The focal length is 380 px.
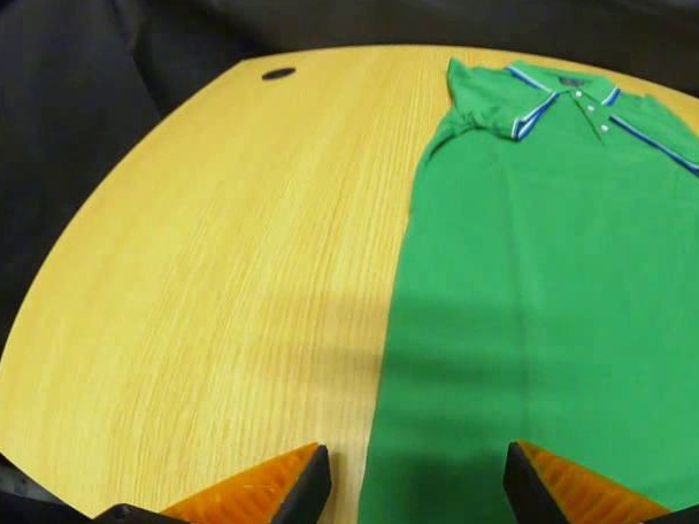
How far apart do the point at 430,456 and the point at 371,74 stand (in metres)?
0.51

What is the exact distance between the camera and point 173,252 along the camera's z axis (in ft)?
0.85

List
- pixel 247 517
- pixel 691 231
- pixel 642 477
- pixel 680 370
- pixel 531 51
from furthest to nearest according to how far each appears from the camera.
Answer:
pixel 531 51 > pixel 691 231 > pixel 680 370 > pixel 642 477 > pixel 247 517

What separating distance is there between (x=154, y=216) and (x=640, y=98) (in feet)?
2.06

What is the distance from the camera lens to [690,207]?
8.45 inches

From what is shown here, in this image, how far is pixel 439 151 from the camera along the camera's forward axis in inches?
11.48

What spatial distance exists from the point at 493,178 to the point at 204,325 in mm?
234

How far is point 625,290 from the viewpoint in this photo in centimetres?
17.9

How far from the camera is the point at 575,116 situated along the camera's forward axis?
0.32 m

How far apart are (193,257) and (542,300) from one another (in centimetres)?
23.3

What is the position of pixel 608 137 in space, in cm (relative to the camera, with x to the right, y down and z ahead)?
(25.3, -15.9, 29.0)

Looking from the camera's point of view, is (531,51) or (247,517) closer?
(247,517)

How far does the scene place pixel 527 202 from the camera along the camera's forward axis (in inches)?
9.39

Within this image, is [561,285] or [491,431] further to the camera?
[561,285]

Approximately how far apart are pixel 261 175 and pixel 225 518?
28.2 cm

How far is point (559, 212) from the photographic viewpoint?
229mm

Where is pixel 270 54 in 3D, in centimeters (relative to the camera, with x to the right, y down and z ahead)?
(-17.2, -45.1, 59.1)

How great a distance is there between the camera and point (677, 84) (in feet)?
1.34

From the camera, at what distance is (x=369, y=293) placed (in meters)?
0.21

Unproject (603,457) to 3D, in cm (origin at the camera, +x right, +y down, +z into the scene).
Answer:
(11.8, 10.5, 12.1)

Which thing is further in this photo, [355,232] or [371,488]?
[355,232]

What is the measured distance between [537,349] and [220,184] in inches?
11.24

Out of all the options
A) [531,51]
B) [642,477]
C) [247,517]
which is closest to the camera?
[247,517]
